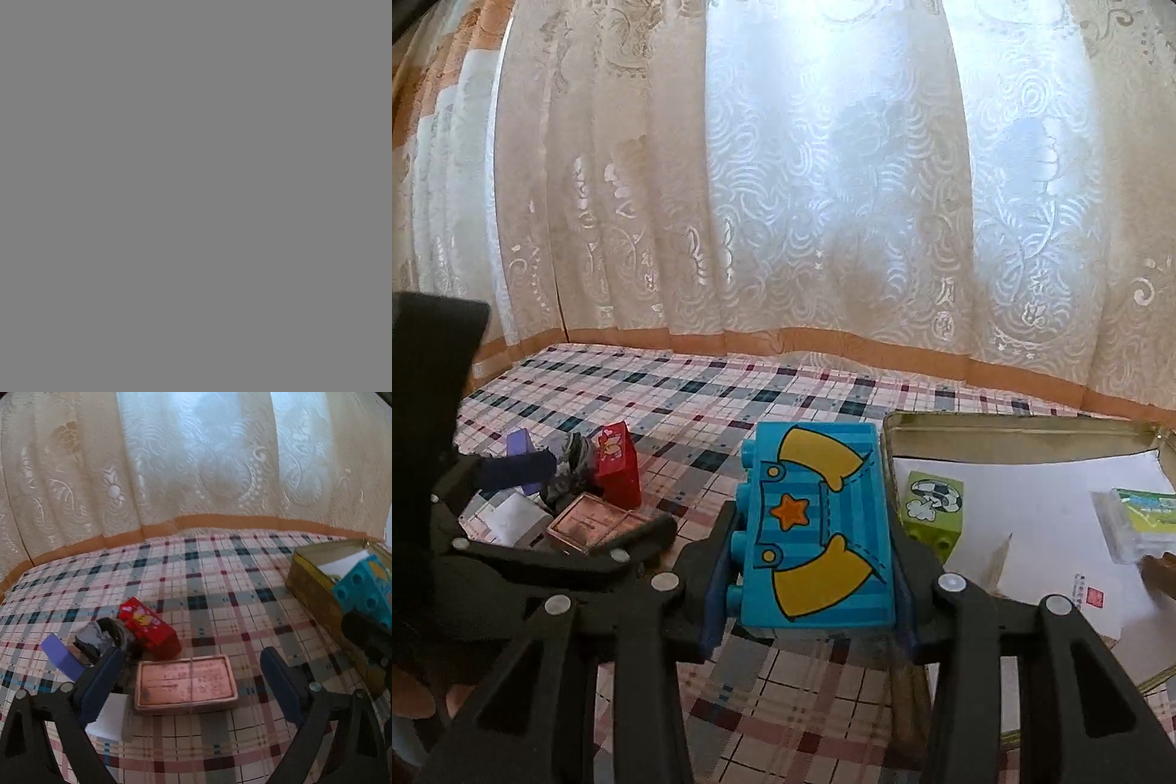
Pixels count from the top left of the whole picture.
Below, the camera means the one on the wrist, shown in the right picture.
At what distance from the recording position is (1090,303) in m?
0.270

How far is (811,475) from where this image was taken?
104mm

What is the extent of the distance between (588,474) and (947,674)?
0.244 m

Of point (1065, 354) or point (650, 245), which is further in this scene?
point (650, 245)

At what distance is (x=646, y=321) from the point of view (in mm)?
483

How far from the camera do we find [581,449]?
231 mm

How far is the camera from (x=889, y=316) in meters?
0.375

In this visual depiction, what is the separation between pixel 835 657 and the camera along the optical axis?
137 millimetres

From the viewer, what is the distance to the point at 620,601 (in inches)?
2.61

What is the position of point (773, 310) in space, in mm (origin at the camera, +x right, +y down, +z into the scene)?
(-13, -95, 424)

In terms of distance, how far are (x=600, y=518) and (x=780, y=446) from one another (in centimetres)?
15.1

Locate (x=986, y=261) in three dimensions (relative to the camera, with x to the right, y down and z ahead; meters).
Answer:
(0.195, -0.131, 0.310)

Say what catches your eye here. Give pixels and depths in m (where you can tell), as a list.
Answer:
- white booklet (1048, 573): 0.127 m
- gold tin (1031, 420): 0.223 m
- green block (934, 511): 0.167 m
- blue toy block (816, 525): 0.093 m
- clear plastic box (1148, 522)

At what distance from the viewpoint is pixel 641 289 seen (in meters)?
0.460

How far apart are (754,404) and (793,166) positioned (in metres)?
0.257

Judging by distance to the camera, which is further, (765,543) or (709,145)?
(709,145)

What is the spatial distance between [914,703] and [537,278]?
67.3 cm

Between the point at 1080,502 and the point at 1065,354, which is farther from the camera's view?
the point at 1065,354
